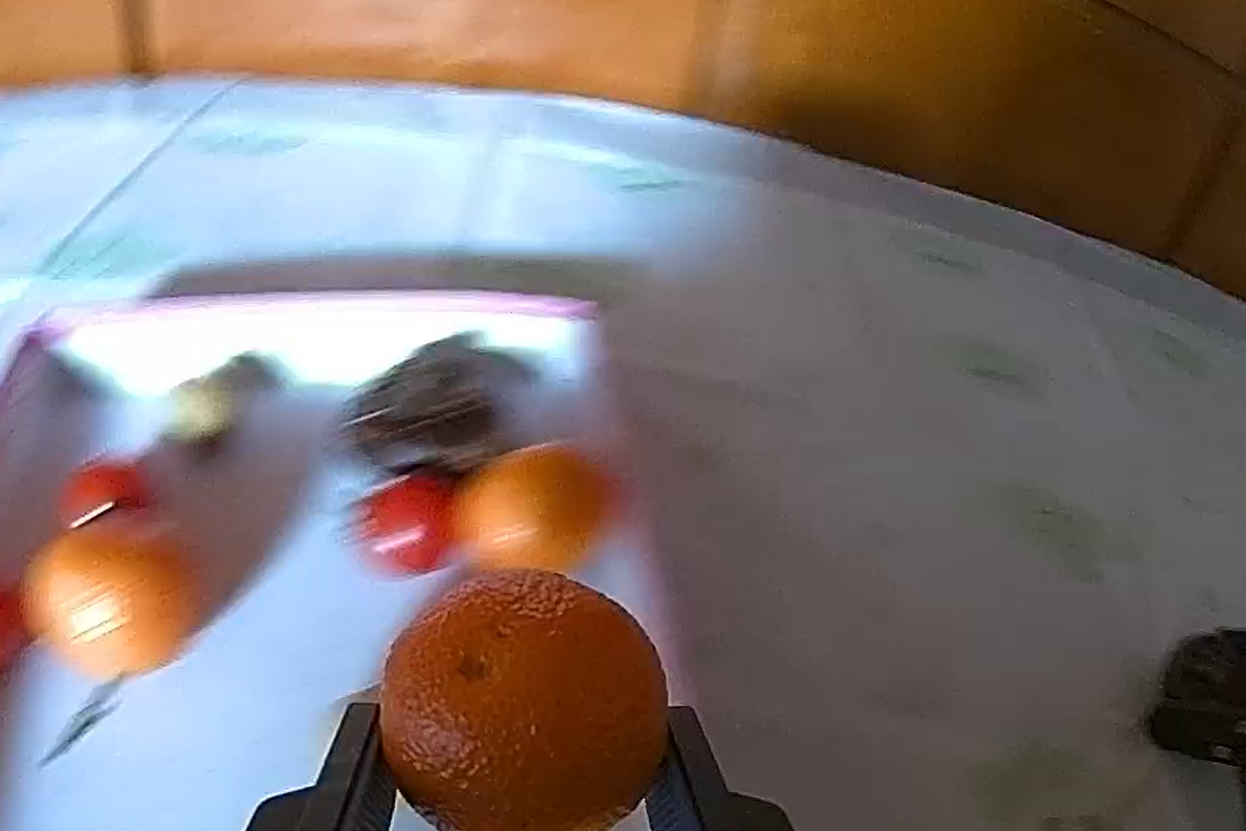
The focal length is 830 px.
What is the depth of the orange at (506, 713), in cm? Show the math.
Physical size ≈ 3.6 cm
Endpoints: (381, 713), (666, 713)
Size in pixels = 666 - 381 = 285 px
Distance = focal length × physical size / size in pixels = 830 × 3.6 / 285 = 10.5 cm
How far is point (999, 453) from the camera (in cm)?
29.3
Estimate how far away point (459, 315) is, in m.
0.258
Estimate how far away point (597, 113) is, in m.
0.443
